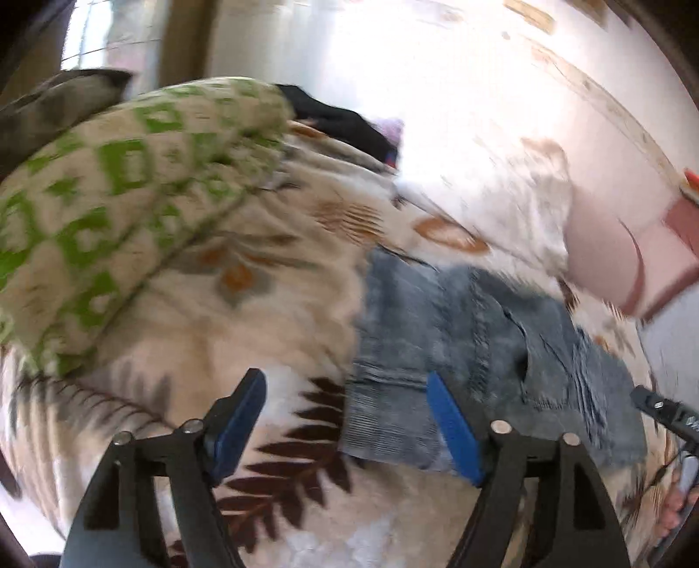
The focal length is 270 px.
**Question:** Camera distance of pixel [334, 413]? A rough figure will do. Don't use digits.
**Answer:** one hundred fifty-eight millimetres

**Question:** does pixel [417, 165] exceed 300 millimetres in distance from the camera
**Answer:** yes

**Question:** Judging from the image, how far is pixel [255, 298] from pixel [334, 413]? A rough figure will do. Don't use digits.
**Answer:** one hundred ten millimetres

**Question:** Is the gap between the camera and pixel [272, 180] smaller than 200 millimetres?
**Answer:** no

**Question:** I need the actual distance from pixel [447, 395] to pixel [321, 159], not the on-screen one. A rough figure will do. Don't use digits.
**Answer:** four hundred seventy-four millimetres

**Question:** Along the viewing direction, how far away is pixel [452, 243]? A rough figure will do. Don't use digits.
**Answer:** three hundred ninety millimetres

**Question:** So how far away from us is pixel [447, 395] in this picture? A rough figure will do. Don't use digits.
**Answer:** eighty-seven millimetres

